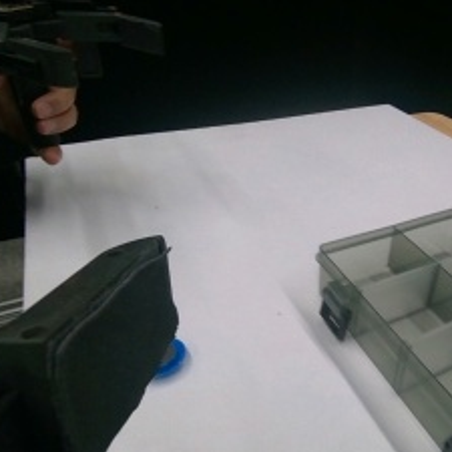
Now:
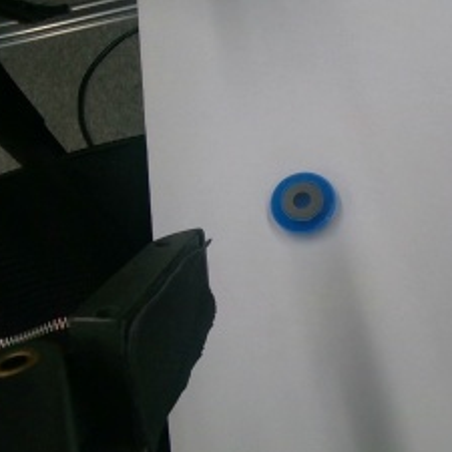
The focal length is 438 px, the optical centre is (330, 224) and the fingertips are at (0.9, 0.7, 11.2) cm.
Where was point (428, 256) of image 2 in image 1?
[260, 376]
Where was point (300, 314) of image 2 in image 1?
[159, 438]
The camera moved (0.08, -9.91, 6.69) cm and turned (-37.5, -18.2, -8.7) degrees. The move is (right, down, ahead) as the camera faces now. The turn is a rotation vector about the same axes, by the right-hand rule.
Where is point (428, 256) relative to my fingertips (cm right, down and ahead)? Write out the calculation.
In image 1: (260, 376)
Lens distortion: small
With the camera's turn undone = (260, 376) rotated by (37.5, 18.2, 8.7) degrees = (406, 76)
Disparity in y = 76 - 256 = -180 px
Pixels from centre = 76 - 224 = -148 px
Depth = (focal length * move down - pixels from centre * move ahead) / disparity = (438 * (-9.91) - (-148) * 6.69) / (-180) = (-4340.58 - (-990.12)) / (-180) = -3350.46 / (-180) = 18.6 cm
Right of the camera = (x - centre x) * depth / focal length = (428 - 330) * 18.6 / 438 = 4.2 cm
Down from the camera = (y - centre y) * depth / focal length = (256 - 224) * 18.6 / 438 = 1.4 cm
Offset = (right, down, depth) - fingertips = (4.2, 1.4, 18.6) - (0.9, 0.7, 11.2) = (3.3, 0.7, 7.4) cm
Between the fingers? no
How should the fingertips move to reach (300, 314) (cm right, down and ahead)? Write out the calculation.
In image 1: (159, 438)
Lens distortion: small
With the camera's turn undone = (159, 438) rotated by (37.5, 18.2, 8.7) degrees = (311, 116)
Disparity in y = 116 - 314 = -198 px
Pixels from centre = 116 - 224 = -108 px
Depth = (focal length * move down - pixels from centre * move ahead) / disparity = (438 * (-9.91) - (-108) * 6.69) / (-198) = (-4340.58 - (-722.52)) / (-198) = -3618.06 / (-198) = 18.3 cm
Right of the camera = (x - centre x) * depth / focal length = (300 - 330) * 18.3 / 438 = -1.3 cm
Down from the camera = (y - centre y) * depth / focal length = (314 - 224) * 18.3 / 438 = 3.8 cm
Offset = (right, down, depth) - fingertips = (-1.3, 3.8, 18.3) - (0.9, 0.7, 11.2) = (-2.2, 3.1, 7.1) cm
Between the fingers? no
